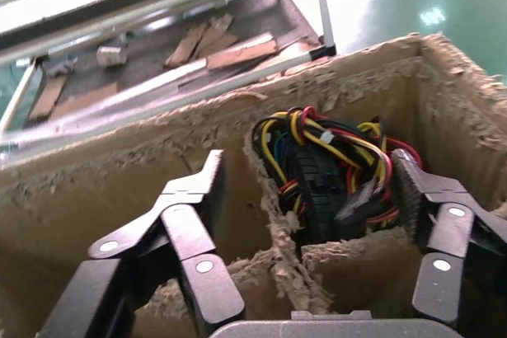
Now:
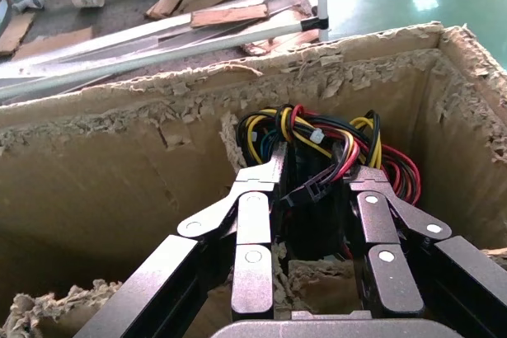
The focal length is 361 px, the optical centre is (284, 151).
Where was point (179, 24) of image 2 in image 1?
[196, 69]
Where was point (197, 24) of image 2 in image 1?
[212, 67]
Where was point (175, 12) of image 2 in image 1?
[191, 59]
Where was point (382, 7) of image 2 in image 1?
[389, 27]
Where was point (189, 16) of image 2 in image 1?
[204, 61]
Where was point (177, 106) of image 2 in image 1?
[196, 134]
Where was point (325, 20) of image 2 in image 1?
[332, 47]
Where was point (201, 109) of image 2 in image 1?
[217, 134]
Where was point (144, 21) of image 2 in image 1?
[164, 71]
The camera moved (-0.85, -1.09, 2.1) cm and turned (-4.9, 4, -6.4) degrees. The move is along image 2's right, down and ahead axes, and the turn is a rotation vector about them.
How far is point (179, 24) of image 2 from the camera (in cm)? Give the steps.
Same point in image 1: (196, 69)
Lens distortion: small
Corrected for the turn = (196, 69) rotated by (4.9, -4, 6.4) degrees = (178, 23)
Parallax in x = 178 - 179 = -1 px, too small to triangulate
Depth ~ 117.0 cm
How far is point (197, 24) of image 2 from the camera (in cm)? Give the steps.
Same point in image 1: (212, 67)
Lens distortion: small
Corrected for the turn = (212, 67) rotated by (4.9, -4, 6.4) degrees = (195, 23)
Parallax in x = 195 - 197 = -2 px, too small to triangulate
Depth ~ 115.7 cm
